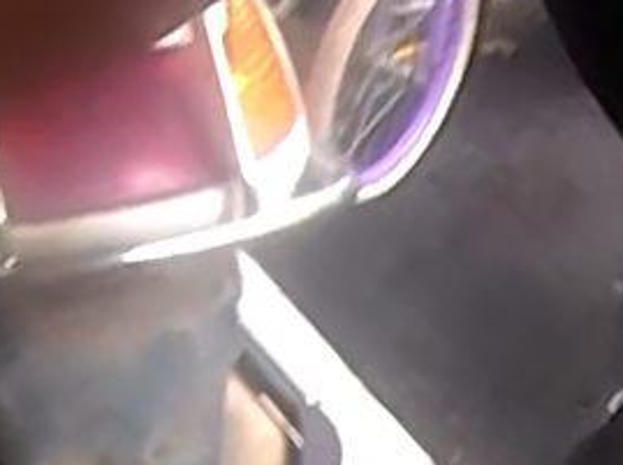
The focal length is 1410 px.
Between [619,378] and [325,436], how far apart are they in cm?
83.6

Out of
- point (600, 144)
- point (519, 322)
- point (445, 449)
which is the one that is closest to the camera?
point (445, 449)

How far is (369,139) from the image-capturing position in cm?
234.7

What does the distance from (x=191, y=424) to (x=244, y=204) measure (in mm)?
208

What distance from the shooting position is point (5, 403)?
3.197 feet

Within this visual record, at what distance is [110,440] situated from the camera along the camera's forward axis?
101.1 cm

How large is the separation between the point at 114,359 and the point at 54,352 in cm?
4.6

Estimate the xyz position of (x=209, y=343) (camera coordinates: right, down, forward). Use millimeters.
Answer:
(-75, 82, 1035)

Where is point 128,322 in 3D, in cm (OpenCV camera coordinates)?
(-13.1, 6.5, 100.7)

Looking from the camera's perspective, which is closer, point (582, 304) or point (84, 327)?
point (84, 327)

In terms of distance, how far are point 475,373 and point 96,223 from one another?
49.37 inches

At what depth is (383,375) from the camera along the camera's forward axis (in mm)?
2068

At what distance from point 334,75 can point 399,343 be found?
0.413 metres

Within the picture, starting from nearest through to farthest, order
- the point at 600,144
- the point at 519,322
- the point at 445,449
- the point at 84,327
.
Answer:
the point at 84,327, the point at 445,449, the point at 519,322, the point at 600,144

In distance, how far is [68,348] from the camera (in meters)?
0.994

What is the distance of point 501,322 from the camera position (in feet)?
7.100

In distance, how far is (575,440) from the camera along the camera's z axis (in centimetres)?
192.5

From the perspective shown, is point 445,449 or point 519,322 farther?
point 519,322

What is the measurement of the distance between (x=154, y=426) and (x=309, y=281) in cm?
121.9

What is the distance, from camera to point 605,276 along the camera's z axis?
2.212m

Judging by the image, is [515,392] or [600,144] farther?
[600,144]

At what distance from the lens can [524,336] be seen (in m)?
2.115

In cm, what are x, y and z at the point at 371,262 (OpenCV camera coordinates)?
(9.6, 4.9, 228.9)
